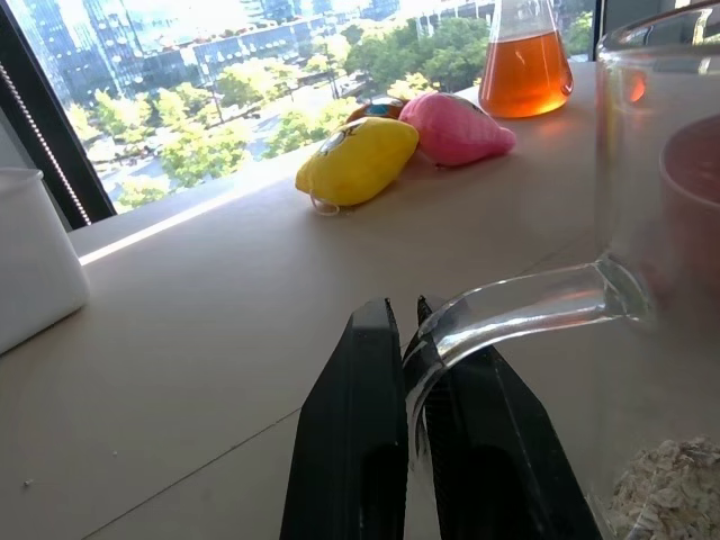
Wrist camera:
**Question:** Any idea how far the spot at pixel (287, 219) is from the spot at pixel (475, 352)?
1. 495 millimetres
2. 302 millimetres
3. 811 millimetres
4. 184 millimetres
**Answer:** 2

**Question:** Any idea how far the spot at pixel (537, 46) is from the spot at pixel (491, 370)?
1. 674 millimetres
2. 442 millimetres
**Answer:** 2

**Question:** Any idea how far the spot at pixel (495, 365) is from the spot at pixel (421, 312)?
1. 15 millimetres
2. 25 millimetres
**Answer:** 2

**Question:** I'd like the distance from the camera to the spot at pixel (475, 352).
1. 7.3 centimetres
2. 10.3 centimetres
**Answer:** 1

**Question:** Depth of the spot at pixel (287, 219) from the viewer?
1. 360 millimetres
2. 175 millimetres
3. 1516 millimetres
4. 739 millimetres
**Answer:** 1

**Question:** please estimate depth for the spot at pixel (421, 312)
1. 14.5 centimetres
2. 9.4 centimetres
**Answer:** 2

